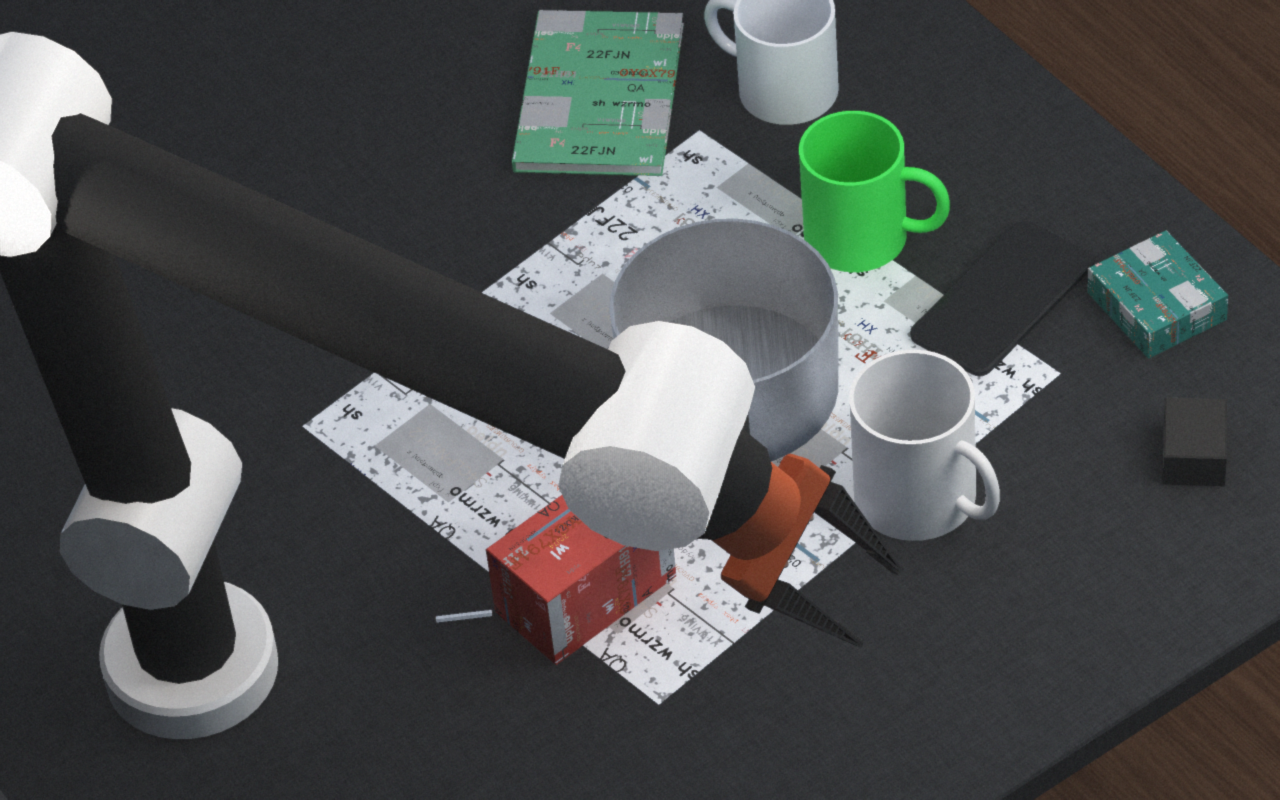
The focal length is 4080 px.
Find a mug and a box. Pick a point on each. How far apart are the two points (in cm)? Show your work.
Mug: pixel (860, 191), depth ≈ 309.7 cm
Box: pixel (569, 579), depth ≈ 288.7 cm
Gap across the image ≈ 35.8 cm
Depth gap = 309.7 − 288.7 = 21.0 cm
Distance = √(gap across the image² + depth gap²) = √(35.8² + 21.0²) = 41.5 cm
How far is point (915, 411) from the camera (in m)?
3.01
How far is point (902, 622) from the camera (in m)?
2.94
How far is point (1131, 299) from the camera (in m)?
3.09
